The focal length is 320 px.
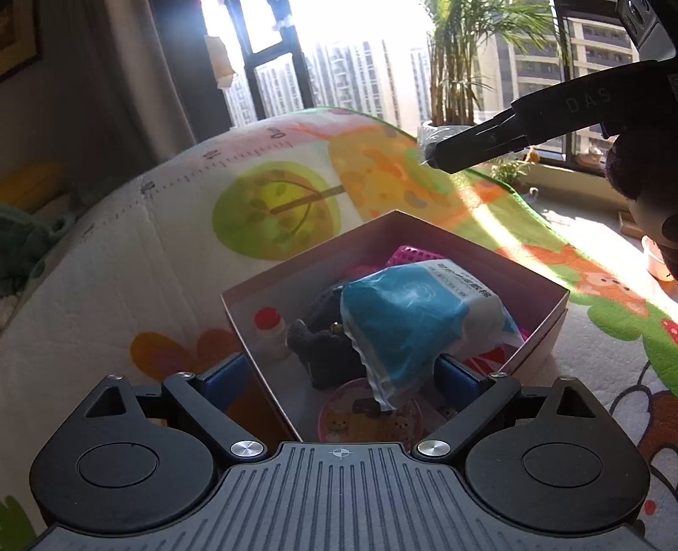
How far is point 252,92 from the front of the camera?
2684 millimetres

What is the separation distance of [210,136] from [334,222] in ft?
2.10

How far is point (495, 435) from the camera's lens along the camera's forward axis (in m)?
0.06

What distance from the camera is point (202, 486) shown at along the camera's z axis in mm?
47

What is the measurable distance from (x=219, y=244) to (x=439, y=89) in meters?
1.59

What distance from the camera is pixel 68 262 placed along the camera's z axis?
257 mm

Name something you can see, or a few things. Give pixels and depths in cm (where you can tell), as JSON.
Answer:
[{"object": "blue pack", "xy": [406, 321], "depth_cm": 14.5}, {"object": "box", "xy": [546, 313]}]

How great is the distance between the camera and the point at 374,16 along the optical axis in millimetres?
1628

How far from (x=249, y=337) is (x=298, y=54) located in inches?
103.49

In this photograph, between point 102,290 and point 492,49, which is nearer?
point 102,290

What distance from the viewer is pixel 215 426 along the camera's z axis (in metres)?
0.07

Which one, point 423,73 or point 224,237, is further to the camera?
point 423,73

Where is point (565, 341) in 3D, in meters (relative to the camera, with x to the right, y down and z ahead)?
(0.197, 0.054, 0.222)

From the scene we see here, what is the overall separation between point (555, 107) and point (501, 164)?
1.72 meters

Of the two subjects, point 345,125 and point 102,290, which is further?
point 345,125

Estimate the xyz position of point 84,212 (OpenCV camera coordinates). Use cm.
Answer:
(-61.2, -16.2, 56.2)

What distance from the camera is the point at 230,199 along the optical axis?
1.126 feet

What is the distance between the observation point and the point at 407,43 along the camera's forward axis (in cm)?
165.7
